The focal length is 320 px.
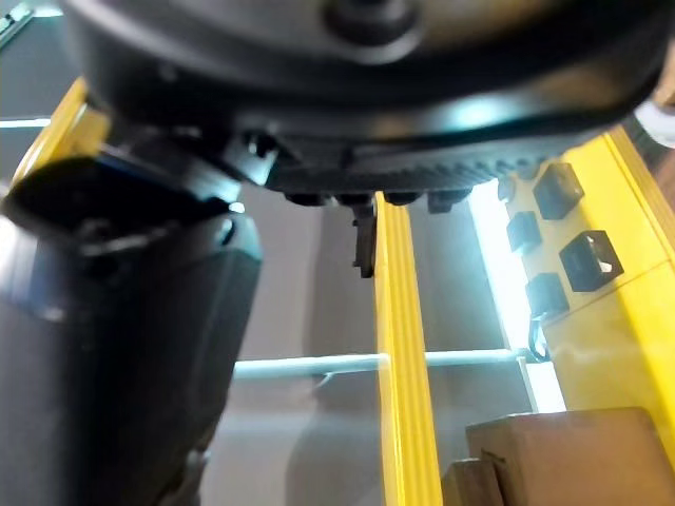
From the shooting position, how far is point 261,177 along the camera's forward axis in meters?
0.066

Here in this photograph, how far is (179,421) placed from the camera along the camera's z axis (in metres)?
0.064

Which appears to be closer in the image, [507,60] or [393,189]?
[507,60]

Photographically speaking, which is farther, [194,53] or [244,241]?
[244,241]

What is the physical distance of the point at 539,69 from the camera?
0.146ft

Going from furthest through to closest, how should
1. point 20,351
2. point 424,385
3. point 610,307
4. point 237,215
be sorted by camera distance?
point 610,307, point 424,385, point 237,215, point 20,351

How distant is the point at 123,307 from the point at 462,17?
61mm

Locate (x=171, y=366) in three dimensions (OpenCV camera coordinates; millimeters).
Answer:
(-31, 19, 58)

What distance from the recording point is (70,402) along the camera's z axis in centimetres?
4.4

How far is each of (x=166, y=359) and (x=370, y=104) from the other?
0.055 meters

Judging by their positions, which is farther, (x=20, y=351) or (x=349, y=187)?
(x=349, y=187)

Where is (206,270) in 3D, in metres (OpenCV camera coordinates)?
(-0.026, 0.002, 0.060)

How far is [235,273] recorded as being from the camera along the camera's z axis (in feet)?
0.225

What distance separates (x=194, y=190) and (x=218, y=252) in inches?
0.49

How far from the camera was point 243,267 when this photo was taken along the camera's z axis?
0.071m

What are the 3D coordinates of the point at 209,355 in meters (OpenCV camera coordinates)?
(-0.028, 0.020, 0.067)

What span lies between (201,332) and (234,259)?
1.6 cm

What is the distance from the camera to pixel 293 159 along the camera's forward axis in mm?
64

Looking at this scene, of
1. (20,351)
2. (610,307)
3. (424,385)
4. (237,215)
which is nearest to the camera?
(20,351)

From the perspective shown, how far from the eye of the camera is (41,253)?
0.132 ft

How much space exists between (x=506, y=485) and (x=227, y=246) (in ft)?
2.282

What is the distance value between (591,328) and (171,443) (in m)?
0.935

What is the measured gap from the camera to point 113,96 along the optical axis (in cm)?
5.0
